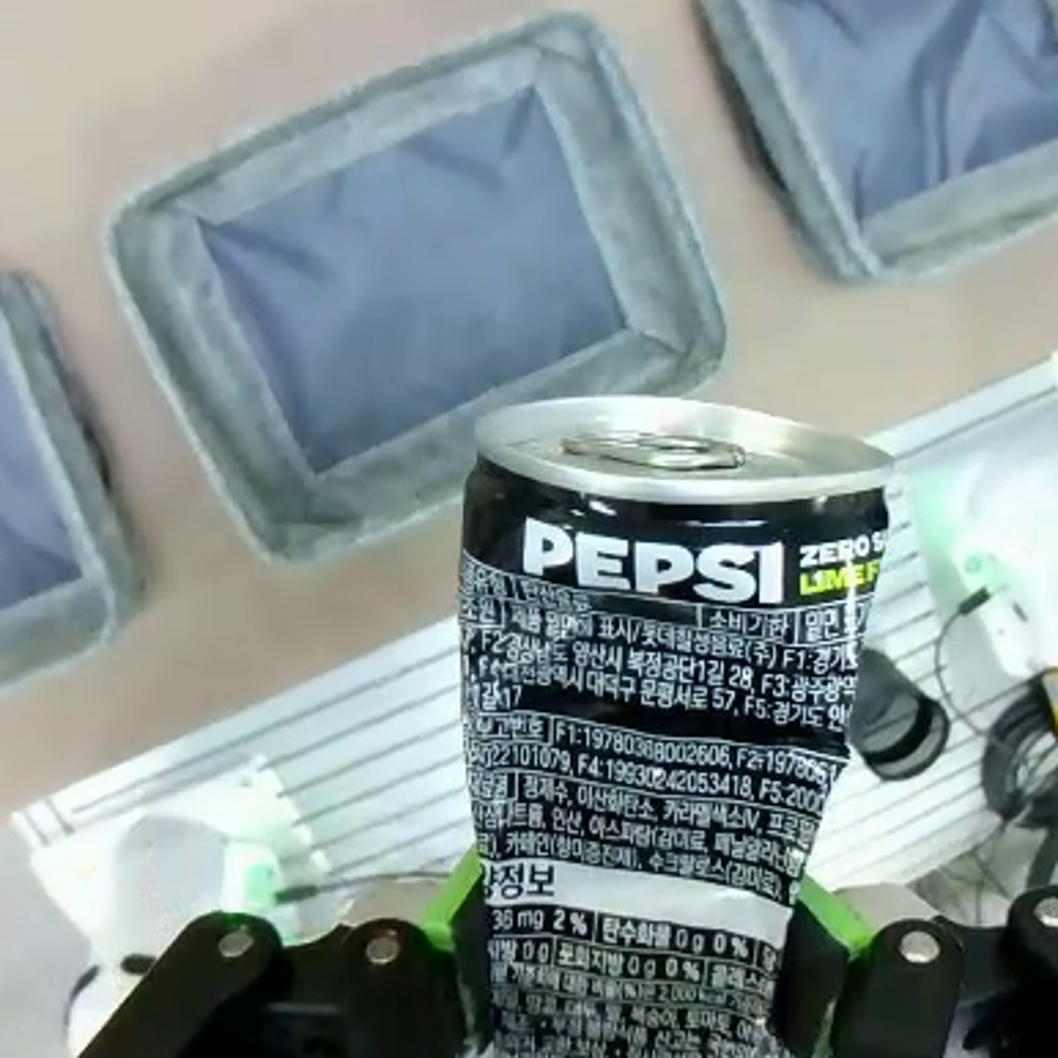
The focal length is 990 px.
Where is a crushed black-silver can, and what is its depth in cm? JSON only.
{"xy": [659, 686], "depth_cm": 10.2}
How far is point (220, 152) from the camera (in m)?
0.44
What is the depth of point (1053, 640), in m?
0.79
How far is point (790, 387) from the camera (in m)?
0.61
